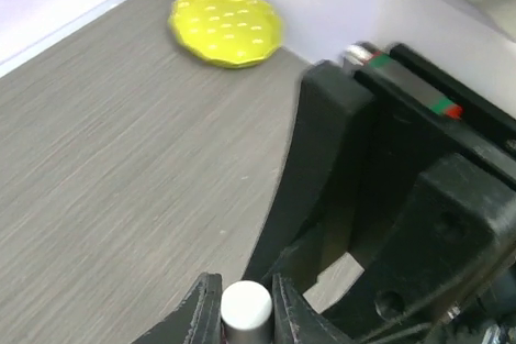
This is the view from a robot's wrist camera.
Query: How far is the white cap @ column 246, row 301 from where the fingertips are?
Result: 2.3cm
